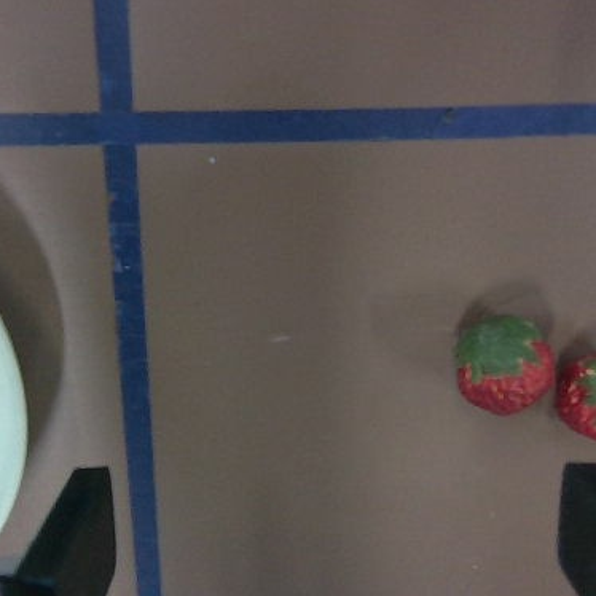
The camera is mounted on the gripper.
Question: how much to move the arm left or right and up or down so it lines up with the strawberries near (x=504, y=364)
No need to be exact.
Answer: 58 millimetres right, then 3 millimetres up.

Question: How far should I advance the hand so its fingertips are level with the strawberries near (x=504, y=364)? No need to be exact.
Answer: 81 millimetres.

